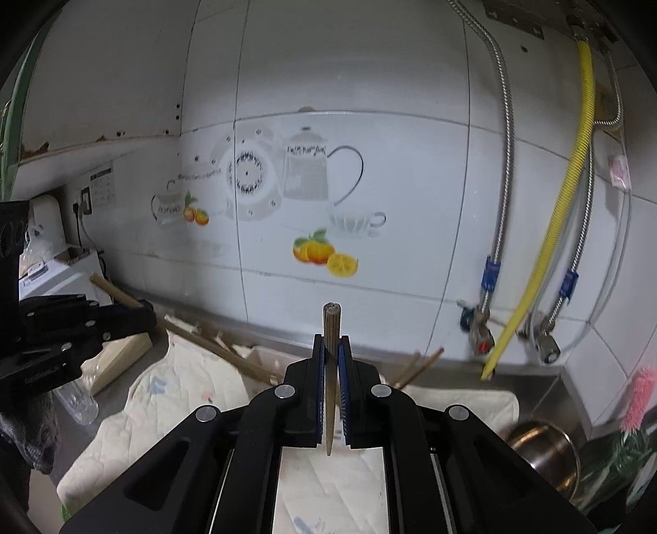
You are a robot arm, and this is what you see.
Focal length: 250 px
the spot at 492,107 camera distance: 21.5 centimetres.
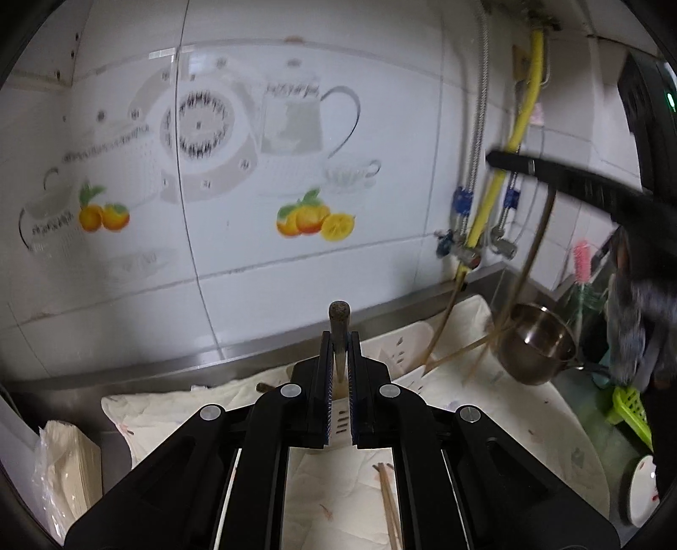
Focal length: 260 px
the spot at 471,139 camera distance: 34.8 centimetres.
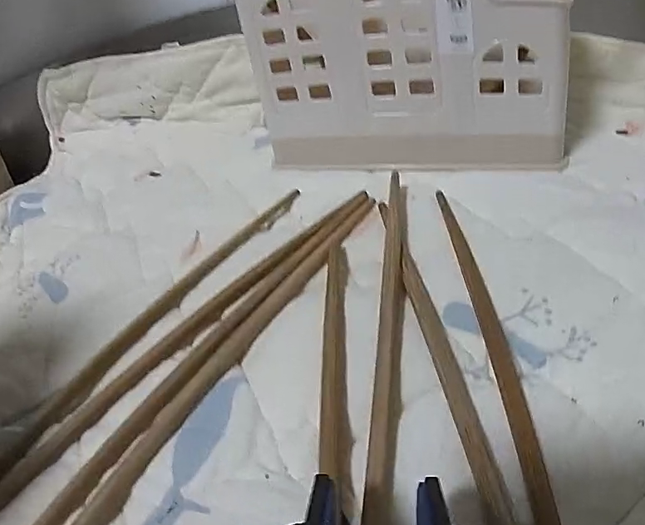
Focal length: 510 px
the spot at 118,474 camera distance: 16.1 centimetres.
